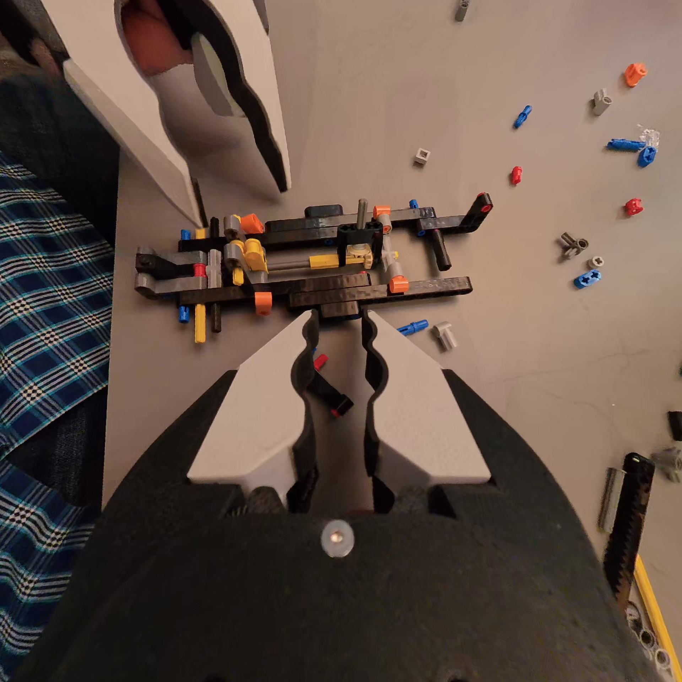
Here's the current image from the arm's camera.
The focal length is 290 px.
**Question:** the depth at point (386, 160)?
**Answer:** 191 millimetres

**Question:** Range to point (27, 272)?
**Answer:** 158 millimetres

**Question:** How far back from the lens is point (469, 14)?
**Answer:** 229 millimetres

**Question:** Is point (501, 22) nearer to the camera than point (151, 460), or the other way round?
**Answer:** point (151, 460)

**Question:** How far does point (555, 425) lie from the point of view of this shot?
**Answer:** 156 millimetres

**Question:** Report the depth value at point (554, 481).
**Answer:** 62 millimetres

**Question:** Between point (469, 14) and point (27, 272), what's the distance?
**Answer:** 363 millimetres

